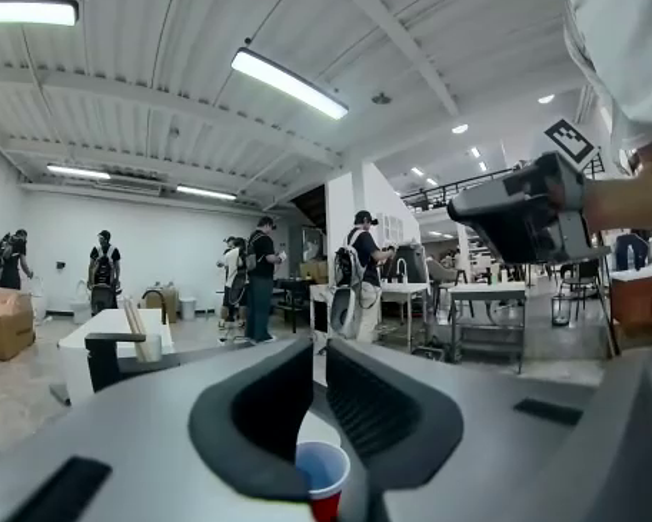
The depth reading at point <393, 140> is 2.65 meters.
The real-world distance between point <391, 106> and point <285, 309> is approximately 3.47 meters.
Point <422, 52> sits 1.35 meters from the camera.
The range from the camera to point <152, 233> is 3.55 meters.
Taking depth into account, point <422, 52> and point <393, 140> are 1.32 meters apart.
